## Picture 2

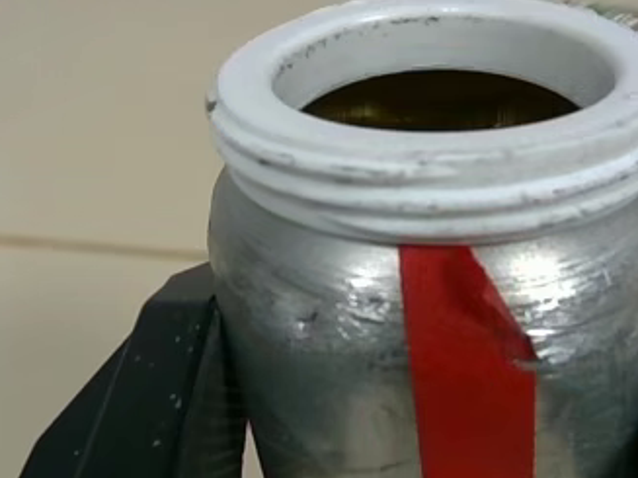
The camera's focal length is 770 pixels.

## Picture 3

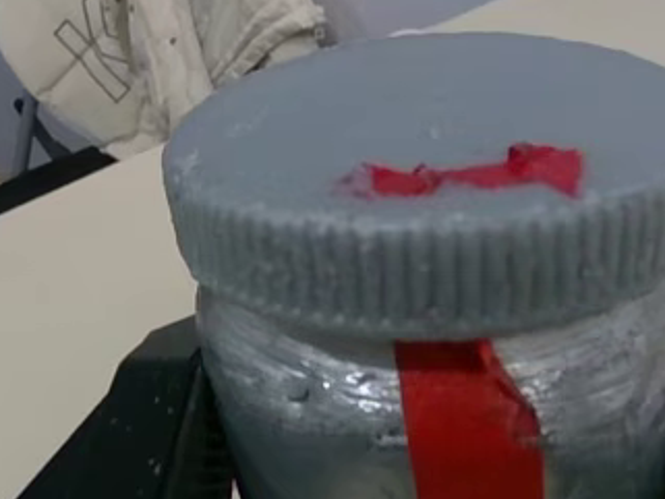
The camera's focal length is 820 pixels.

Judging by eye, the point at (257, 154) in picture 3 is 7 centimetres from the camera.
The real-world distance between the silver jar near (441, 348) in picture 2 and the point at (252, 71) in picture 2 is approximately 3 centimetres.
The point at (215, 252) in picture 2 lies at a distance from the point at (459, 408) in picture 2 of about 3 centimetres.
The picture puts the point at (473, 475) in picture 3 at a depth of 6 centimetres.
